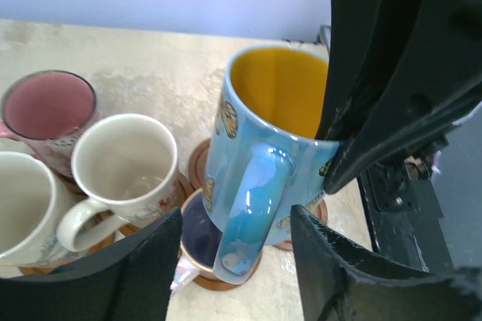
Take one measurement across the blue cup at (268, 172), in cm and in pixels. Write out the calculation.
Physical span ≈ 13.5 cm
Opposite edges: (246, 278), (294, 49)
Span in pixels = √((294 − 246)² + (278 − 49)²) = 234 px
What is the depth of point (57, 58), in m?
0.469
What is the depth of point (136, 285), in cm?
8.4
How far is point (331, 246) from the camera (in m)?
0.091
